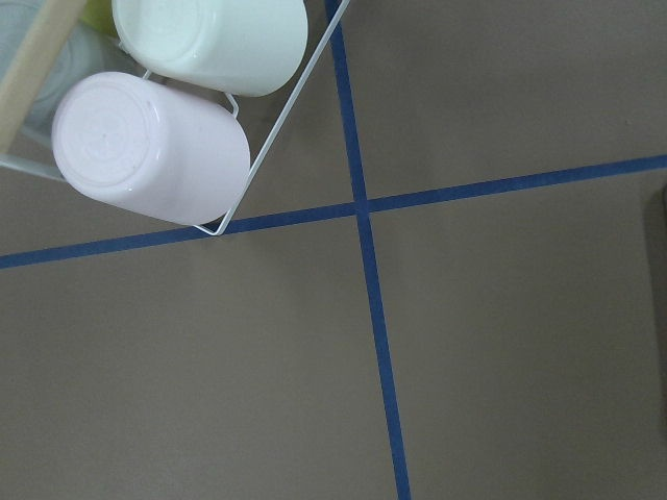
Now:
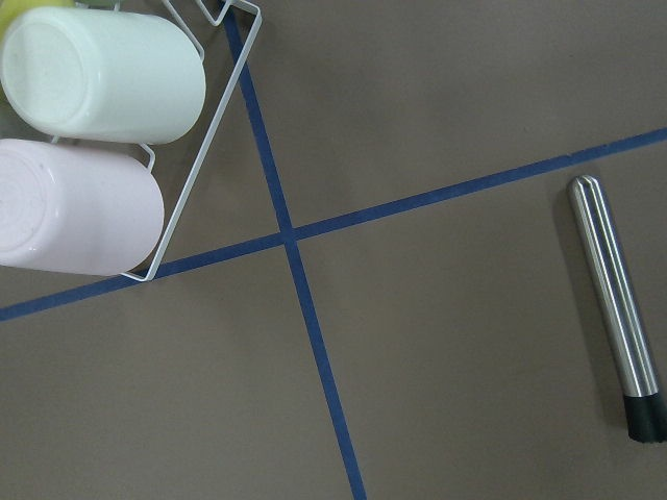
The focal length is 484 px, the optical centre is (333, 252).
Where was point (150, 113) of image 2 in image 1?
[254, 61]
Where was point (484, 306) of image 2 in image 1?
[555, 304]
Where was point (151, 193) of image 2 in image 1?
[241, 146]
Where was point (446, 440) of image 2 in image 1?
[497, 434]
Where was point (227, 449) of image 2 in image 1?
[276, 411]
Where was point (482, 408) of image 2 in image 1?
[538, 408]
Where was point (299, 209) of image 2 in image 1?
[376, 181]
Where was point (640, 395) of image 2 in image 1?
out of view
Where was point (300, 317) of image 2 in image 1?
[364, 290]
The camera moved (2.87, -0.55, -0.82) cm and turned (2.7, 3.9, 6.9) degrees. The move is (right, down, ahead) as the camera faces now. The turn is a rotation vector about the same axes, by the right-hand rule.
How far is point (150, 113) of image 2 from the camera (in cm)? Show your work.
In image 1: (254, 61)
Lens distortion: small
Without the rotation = (254, 61) rotated by (-2.7, -3.9, -6.9) degrees = (200, 97)
Parallax in x = 200 - 150 = 50 px
Pixels from centre = 200 - 333 = -133 px
Depth = (focal length * move right - pixels from centre * move ahead) / parallax = (484 * 2.87 - (-133) * (-0.82)) / 50 = (1389.08 - 109.06) / 50 = 1280.02 / 50 = 25.6 cm
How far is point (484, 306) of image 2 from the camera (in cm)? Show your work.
In image 1: (555, 304)
Lens distortion: small
Without the rotation = (555, 304) rotated by (-2.7, -3.9, -6.9) degrees = (523, 301)
Parallax in x = 523 - 484 = 39 px
Pixels from centre = 523 - 333 = 190 px
Depth = (focal length * move right - pixels from centre * move ahead) / parallax = (484 * 2.87 - 190 * (-0.82)) / 39 = (1389.08 - (-155.8)) / 39 = 1544.88 / 39 = 39.6 cm
